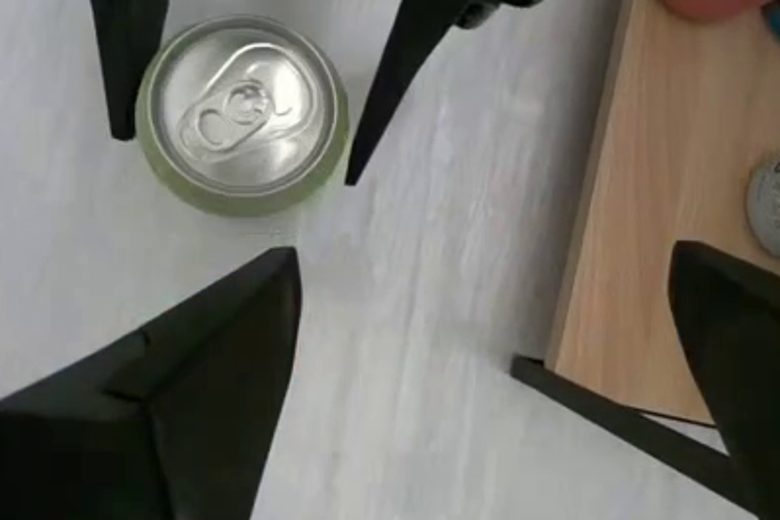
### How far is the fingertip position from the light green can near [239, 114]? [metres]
Roughly 0.117m.

